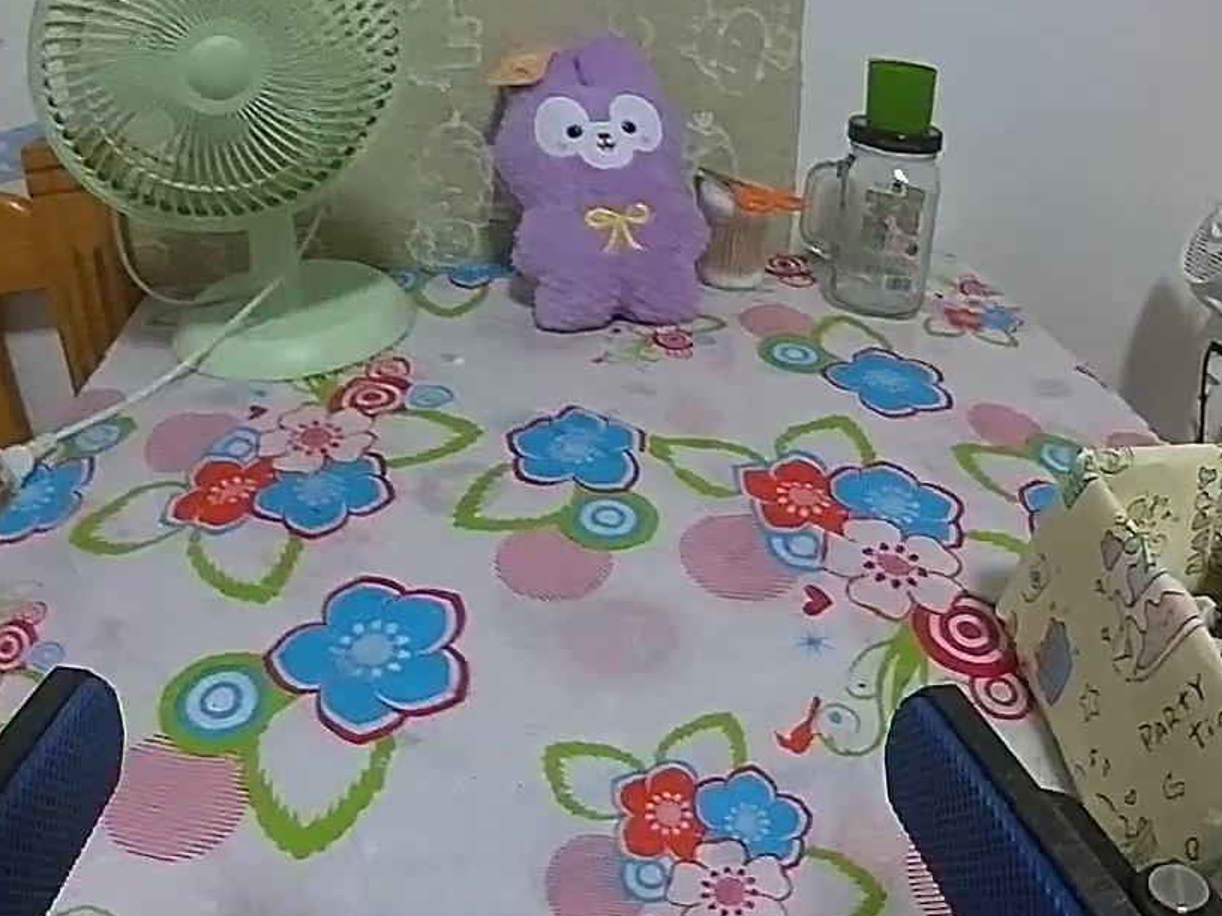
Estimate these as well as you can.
After mirroring the image left-to-right, is the green lid on the right or left side?
=> left
If you pan a magnifier upward starting at the photo's bottom edge, which of the green desk fan or the purple plush toy does it pass over first?
=> the purple plush toy
After rotating the image 180 degrees, does the green desk fan appear to the left of the purple plush toy?
=> no
To avoid crossing, the arm entering from the image's left edge should take which object, the purple plush toy or the green lid?
=> the purple plush toy
If you stood where the camera is, facing the same way, which way, left or right, would you turn your head to look straight at the green desk fan?
=> left
